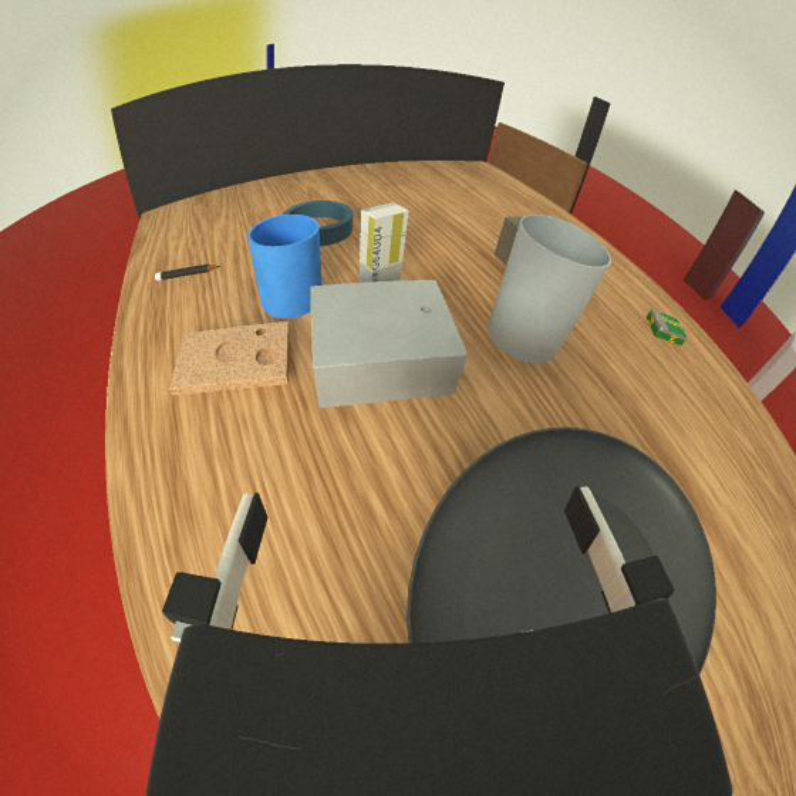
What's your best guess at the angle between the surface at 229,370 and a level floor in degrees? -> 1°
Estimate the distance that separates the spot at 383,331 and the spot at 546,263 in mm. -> 133 millimeters
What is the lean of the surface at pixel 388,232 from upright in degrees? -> 0°
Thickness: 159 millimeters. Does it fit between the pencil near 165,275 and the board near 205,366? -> No
